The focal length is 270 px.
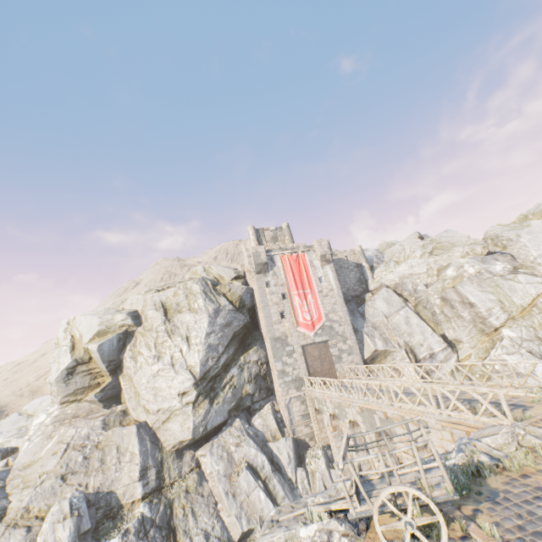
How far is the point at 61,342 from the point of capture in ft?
89.2

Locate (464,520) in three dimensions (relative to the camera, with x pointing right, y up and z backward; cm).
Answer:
(373, -480, -522)

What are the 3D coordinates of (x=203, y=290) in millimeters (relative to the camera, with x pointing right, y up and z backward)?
(-6758, -1913, -27203)

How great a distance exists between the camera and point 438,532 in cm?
525

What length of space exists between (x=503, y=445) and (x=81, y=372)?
30.0 metres

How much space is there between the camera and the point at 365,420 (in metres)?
16.6

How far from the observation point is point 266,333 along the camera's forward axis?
2656 centimetres

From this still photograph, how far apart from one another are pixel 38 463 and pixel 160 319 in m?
12.8

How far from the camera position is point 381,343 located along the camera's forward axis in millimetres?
28219

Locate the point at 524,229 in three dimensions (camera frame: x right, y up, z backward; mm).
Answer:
(24875, 4111, -26578)

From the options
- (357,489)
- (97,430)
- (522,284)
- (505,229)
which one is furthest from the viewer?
(505,229)

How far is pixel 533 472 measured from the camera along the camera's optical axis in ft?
21.3

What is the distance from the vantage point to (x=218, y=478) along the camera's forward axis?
19750 mm

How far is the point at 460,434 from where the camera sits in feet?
33.7

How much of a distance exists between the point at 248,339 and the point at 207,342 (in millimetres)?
4842

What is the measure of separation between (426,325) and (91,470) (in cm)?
3124

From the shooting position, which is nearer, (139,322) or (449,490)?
(449,490)

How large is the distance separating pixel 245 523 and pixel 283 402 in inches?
332

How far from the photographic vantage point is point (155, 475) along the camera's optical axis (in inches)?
766

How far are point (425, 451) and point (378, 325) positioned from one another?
1731 centimetres

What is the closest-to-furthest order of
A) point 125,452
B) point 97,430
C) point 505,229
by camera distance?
point 125,452 < point 97,430 < point 505,229

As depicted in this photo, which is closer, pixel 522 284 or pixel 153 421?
pixel 153 421
